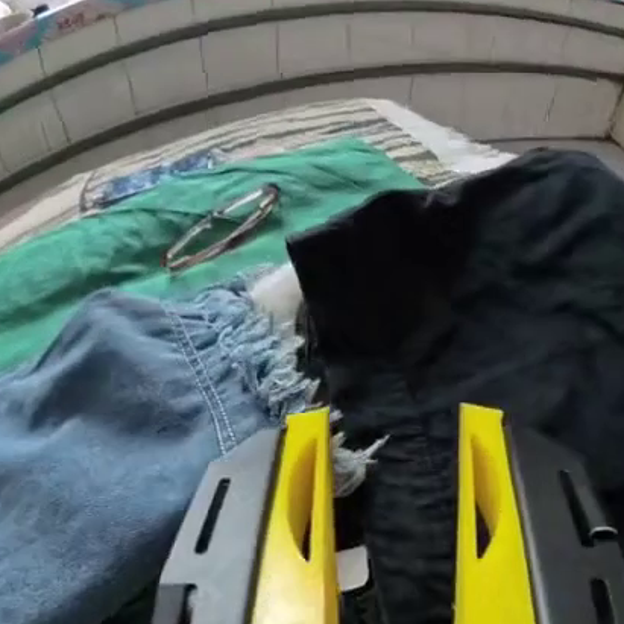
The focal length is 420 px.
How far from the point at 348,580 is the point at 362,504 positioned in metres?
0.047

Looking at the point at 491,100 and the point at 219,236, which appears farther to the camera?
the point at 491,100

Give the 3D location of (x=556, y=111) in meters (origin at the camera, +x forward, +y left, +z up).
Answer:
(1.862, -1.156, 1.094)

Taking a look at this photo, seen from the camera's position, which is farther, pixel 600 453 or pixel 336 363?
pixel 336 363

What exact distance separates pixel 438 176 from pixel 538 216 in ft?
0.968

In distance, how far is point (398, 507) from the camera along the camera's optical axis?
227 mm

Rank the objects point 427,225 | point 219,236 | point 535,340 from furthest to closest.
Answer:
1. point 219,236
2. point 427,225
3. point 535,340

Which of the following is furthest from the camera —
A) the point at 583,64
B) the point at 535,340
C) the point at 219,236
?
the point at 583,64

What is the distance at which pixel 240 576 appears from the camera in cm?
6.8

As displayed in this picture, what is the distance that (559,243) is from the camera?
1.005ft

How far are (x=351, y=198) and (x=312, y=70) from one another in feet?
3.933

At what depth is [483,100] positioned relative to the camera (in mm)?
1758

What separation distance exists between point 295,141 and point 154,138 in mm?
952

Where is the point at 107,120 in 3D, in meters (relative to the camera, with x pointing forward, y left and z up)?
(1.389, 0.725, 0.685)

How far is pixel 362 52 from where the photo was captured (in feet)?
4.962

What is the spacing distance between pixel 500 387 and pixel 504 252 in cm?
12.7

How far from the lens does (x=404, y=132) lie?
743mm

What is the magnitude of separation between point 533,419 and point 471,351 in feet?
0.245

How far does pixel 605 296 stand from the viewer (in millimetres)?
268

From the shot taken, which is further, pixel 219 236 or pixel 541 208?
pixel 219 236

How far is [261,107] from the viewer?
1538 millimetres

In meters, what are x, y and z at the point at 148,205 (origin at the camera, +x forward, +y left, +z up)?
(0.617, 0.241, 0.161)

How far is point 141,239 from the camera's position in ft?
1.884
